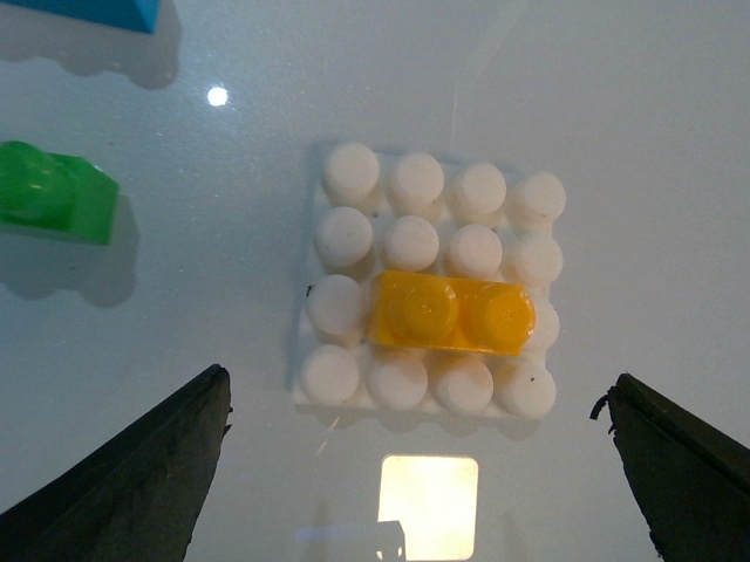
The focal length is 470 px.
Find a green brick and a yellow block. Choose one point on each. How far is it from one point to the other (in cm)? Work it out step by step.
Green brick: at (55, 193), depth ≈ 17.5 cm
Yellow block: at (454, 313), depth ≈ 18.5 cm
Offset across the image ≈ 15.8 cm
Depth offset = 18.5 - 17.5 = 1.0 cm
Total distance = sqrt(offset across the image^2 + depth offset^2) = sqrt(15.8^2 + 1.0^2) = 15.8 cm
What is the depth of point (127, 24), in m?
0.227
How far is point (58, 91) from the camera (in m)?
0.226
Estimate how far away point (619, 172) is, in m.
0.272
